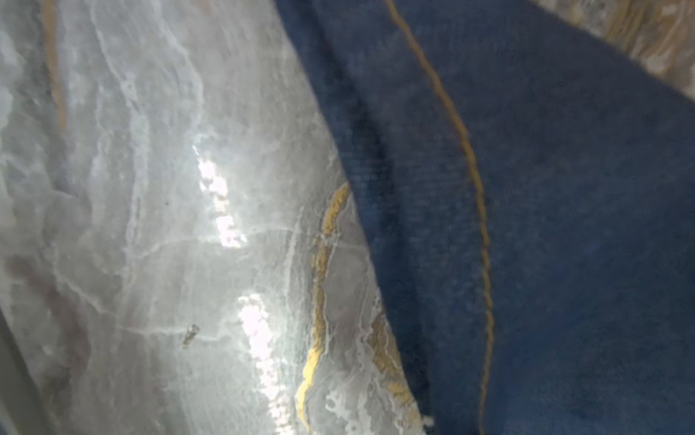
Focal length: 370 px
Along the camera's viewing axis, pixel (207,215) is 4 in out.
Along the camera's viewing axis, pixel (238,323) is 4 in out.
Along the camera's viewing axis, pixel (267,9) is 4 in out.
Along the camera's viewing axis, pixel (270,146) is 4 in out.
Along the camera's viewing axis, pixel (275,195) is 4 in out.
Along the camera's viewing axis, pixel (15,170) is 4 in out.
